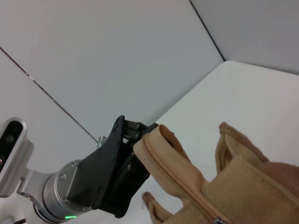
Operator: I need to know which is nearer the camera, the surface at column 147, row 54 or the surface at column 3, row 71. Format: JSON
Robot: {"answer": "surface at column 3, row 71"}
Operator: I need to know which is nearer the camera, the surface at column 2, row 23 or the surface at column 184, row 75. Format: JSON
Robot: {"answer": "surface at column 2, row 23"}
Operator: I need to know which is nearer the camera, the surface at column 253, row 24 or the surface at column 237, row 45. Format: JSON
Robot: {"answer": "surface at column 253, row 24"}
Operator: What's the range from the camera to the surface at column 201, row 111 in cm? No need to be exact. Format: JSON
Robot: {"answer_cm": 65}
